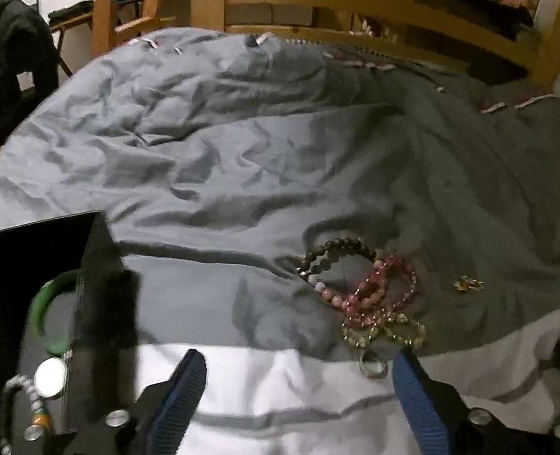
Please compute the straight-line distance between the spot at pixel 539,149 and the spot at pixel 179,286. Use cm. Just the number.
58.4
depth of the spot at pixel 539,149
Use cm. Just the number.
40.1
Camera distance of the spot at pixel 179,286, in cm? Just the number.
22.2
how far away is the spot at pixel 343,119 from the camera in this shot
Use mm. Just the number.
358
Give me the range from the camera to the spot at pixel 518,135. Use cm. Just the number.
44.0
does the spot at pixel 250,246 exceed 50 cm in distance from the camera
no
